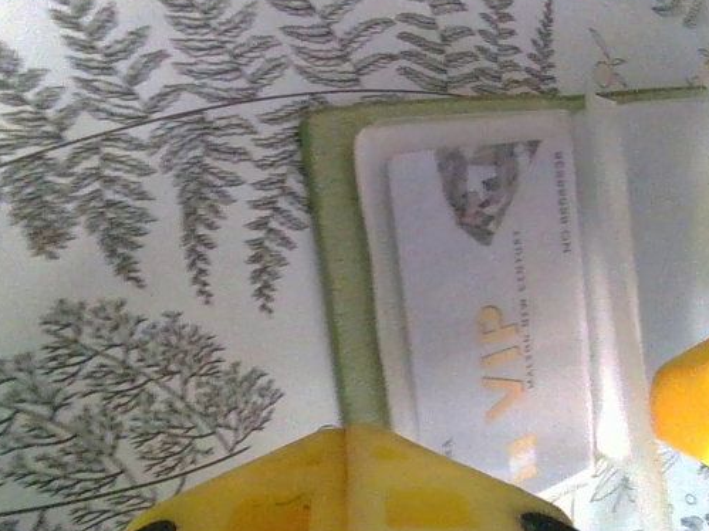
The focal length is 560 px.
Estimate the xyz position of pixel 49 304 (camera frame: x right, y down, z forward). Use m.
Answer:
(-0.050, 0.006, 0.089)

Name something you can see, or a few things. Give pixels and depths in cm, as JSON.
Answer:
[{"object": "desk", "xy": [93, 124], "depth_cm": 9.2}, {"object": "card holder", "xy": [336, 267], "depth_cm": 11.8}]

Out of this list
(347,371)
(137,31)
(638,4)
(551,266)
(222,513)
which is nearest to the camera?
(222,513)

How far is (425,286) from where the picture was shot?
0.126 meters

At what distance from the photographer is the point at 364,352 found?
123 mm

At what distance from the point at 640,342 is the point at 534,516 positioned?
111 millimetres

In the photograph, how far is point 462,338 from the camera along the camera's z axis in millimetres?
132

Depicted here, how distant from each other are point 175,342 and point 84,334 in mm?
16

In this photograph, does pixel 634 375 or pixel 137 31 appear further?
pixel 634 375

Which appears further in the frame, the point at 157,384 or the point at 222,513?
the point at 157,384

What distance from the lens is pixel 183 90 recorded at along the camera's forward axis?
0.100 meters

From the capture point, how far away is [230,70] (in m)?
0.104

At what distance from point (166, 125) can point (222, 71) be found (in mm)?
15

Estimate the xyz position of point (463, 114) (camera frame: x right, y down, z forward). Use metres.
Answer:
(0.026, -0.036, 0.133)

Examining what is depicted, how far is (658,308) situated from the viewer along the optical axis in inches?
6.36

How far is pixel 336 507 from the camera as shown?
0.067m

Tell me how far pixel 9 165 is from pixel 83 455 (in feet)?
0.163

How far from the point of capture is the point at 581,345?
15.3 cm
